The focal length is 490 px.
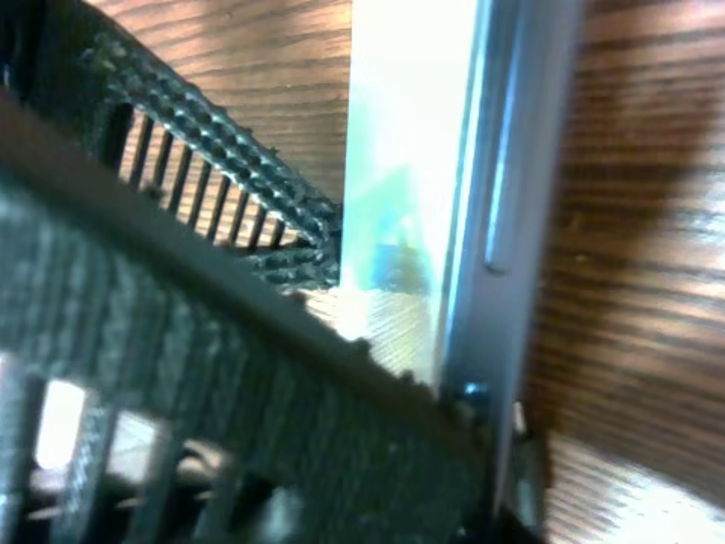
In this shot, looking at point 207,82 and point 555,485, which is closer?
point 555,485

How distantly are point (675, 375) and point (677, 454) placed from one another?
0.015 m

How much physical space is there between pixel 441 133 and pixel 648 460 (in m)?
0.070

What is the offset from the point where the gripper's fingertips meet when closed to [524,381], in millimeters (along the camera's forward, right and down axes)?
(7, 34, -12)

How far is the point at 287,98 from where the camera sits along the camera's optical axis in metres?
0.131

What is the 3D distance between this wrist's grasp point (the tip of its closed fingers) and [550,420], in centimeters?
3.9

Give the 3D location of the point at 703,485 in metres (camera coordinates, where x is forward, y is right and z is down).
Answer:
(0.083, 0.058, 0.037)

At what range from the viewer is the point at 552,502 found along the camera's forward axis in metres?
0.065

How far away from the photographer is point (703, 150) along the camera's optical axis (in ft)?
0.236

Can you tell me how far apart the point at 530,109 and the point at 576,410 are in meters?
0.063

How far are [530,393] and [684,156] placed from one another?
0.053 m

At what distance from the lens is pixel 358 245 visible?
3.90 inches

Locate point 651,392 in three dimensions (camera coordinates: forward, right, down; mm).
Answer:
(85, 51, 21)

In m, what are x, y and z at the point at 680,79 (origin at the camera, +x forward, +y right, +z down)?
(0.072, 0.047, -0.029)

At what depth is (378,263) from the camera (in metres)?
0.096

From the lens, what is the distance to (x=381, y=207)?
0.316 feet

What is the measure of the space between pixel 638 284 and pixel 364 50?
0.223 ft

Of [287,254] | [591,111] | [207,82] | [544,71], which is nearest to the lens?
[544,71]

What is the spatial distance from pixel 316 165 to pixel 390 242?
4.5cm

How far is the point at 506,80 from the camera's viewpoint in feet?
0.200

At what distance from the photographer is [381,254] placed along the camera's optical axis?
0.095 meters

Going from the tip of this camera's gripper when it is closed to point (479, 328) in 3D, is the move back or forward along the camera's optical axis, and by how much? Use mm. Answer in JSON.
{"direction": "back", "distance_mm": 29}

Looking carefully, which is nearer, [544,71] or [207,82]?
[544,71]

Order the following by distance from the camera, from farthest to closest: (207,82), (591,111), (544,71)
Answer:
(207,82)
(591,111)
(544,71)

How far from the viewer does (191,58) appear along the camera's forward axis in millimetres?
157

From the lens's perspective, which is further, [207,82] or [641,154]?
[207,82]

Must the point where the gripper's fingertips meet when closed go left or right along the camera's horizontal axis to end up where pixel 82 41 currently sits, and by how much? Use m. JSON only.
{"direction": "left", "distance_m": 0.055}
